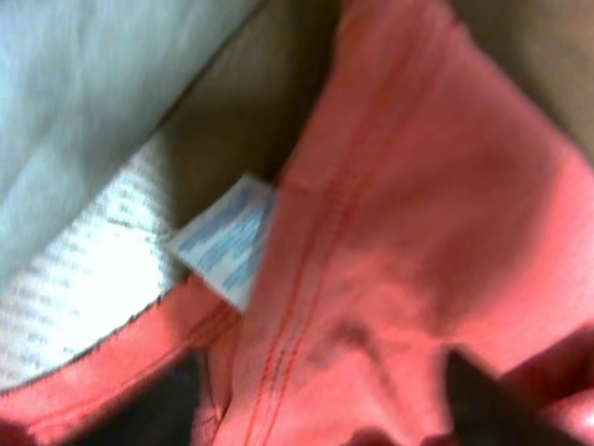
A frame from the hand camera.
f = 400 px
Input: If the robot turned its wrist camera as little as possible so that the cloth located at 453,242 just slipped out of view, would it turn right or left?
Output: Left
Input: Which way should the cloth located at 453,242 be pushed to move it toward the middle of the photo, left or right?
Output: Left
